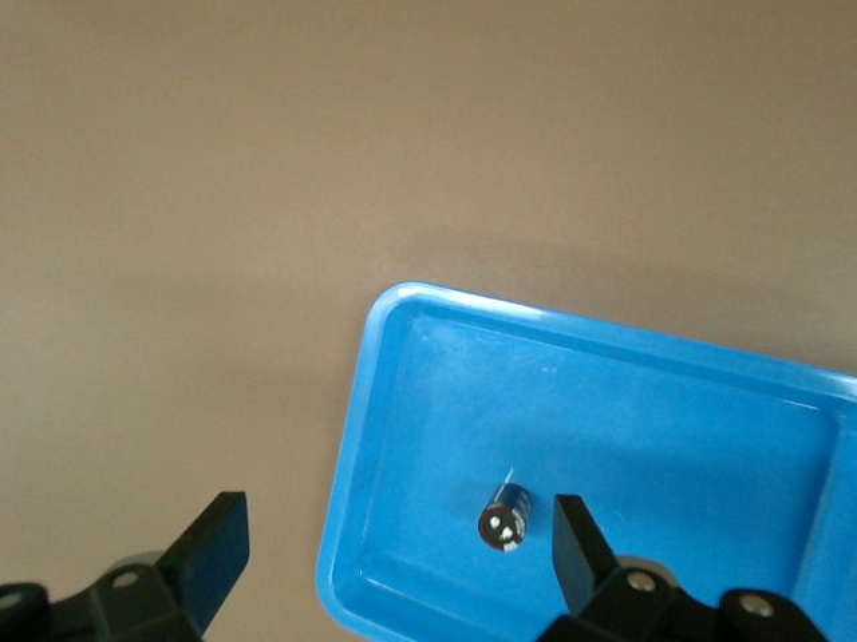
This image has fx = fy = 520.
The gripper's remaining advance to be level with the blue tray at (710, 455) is 0.168 m.
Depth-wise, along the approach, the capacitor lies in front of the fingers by 0.157 m.
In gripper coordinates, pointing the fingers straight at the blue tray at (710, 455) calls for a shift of 0.190 m right and 0.036 m down.
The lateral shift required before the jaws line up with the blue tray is 0.190 m right.
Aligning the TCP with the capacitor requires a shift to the right.
